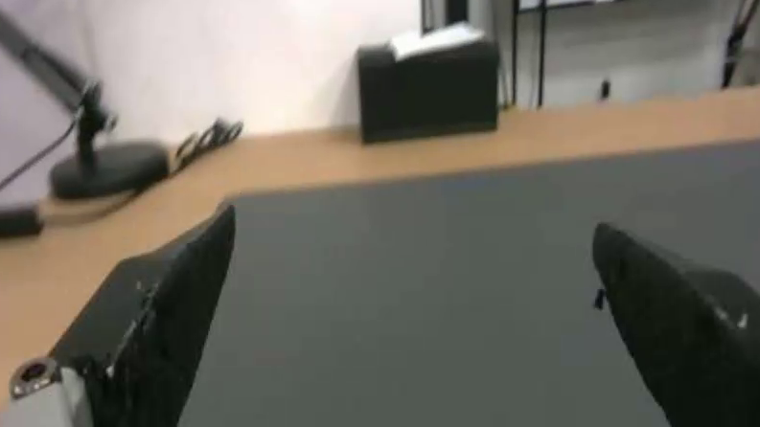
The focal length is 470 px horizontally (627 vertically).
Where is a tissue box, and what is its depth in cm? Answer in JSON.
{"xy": [430, 86], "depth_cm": 66.0}
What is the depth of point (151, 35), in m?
0.756
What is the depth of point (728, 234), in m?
0.363
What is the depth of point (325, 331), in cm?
31.4
